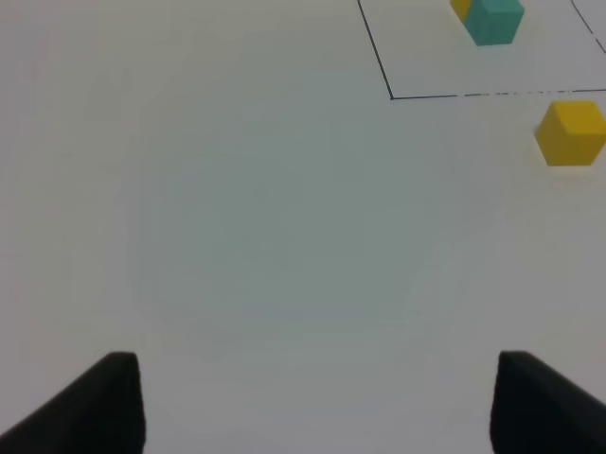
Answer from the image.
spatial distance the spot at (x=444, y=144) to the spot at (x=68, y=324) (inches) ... 13.0
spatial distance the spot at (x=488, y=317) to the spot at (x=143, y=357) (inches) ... 9.1
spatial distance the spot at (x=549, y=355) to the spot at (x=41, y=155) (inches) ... 15.9
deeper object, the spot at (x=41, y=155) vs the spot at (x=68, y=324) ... spot at (x=41, y=155)
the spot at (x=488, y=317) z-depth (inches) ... 15.6
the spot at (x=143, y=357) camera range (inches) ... 14.3
